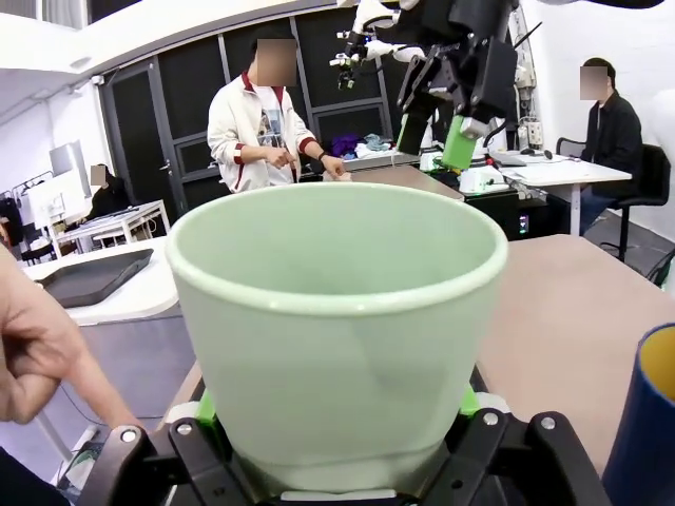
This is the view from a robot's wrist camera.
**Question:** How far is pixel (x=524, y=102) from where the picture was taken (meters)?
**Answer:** Maybe 4.01 meters.

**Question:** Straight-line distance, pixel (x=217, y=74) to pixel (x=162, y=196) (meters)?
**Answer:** About 1.76 meters apart.

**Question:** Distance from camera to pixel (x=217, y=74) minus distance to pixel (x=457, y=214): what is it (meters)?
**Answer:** 4.10 meters more distance.

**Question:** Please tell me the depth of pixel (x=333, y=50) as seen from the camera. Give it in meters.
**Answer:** Looks like 3.99 meters.

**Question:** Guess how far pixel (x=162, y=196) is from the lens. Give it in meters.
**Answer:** 4.72 meters or so.

